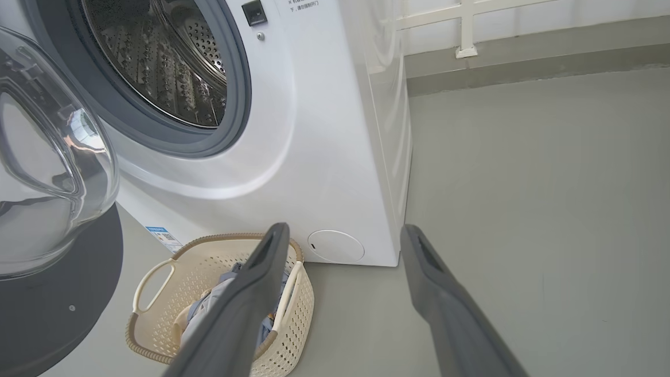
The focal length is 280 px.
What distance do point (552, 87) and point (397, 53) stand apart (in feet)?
2.022

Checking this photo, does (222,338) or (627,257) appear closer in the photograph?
(222,338)

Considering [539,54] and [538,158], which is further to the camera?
[539,54]

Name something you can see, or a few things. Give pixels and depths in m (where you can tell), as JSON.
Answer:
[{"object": "basket", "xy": [158, 324], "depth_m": 0.476}, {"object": "clothes", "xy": [207, 304]}]

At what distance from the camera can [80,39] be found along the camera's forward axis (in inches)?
15.83

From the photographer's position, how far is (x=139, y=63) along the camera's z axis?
50.2 cm

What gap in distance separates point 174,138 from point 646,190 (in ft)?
2.758

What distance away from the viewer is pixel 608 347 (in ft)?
1.174

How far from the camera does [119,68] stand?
0.463 meters

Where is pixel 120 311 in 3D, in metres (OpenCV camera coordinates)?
(-0.488, 0.281, 0.642)

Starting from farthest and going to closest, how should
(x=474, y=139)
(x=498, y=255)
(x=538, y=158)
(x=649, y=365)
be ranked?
(x=474, y=139) → (x=538, y=158) → (x=498, y=255) → (x=649, y=365)

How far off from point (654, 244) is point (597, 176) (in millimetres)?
172

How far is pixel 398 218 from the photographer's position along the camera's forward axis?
497mm

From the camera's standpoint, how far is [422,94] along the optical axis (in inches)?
39.30

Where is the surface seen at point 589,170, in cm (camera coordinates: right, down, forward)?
(52.6, -3.8, 57.6)

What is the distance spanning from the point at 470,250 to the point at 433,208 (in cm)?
12.3

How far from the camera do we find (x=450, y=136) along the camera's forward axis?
0.789m

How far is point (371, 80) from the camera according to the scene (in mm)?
333
